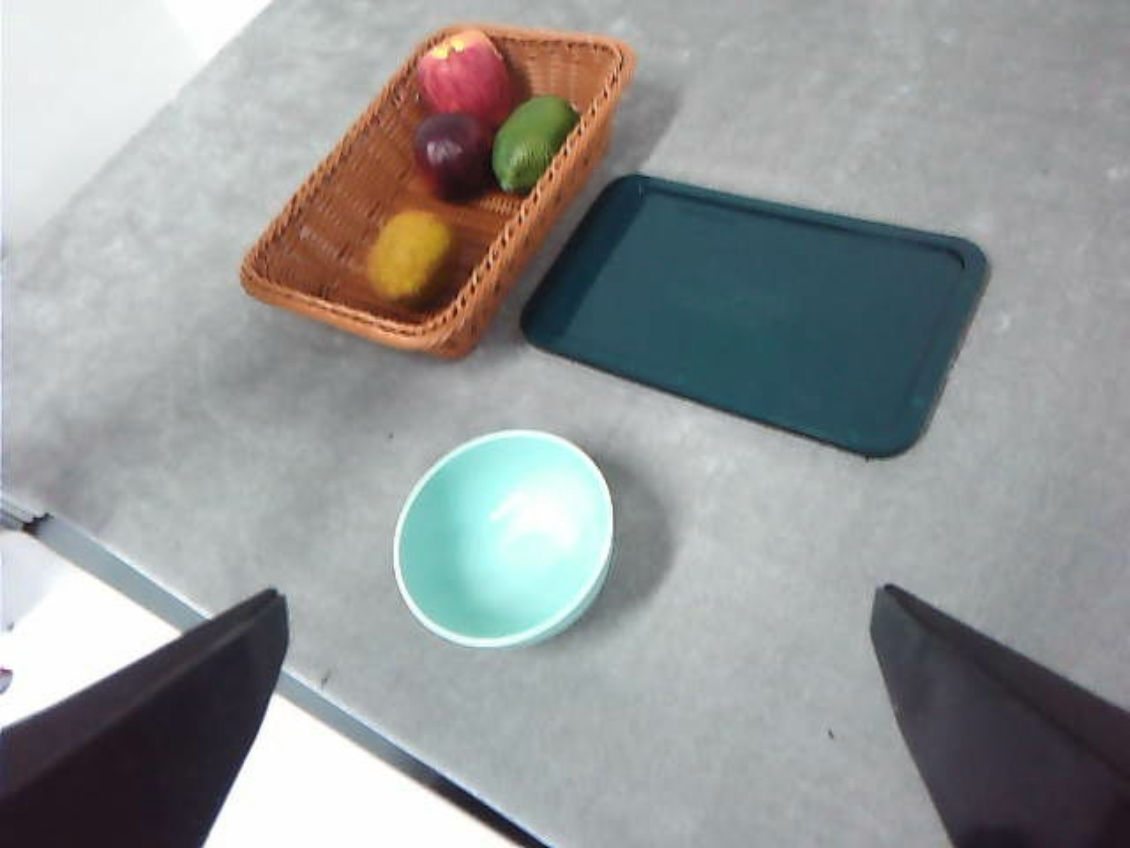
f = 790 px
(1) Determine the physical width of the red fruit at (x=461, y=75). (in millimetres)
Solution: 68 mm
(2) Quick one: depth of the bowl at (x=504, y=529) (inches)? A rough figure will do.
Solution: 19 in
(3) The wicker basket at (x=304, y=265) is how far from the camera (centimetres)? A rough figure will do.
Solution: 60 cm
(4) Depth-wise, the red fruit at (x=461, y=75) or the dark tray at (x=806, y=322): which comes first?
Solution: The dark tray
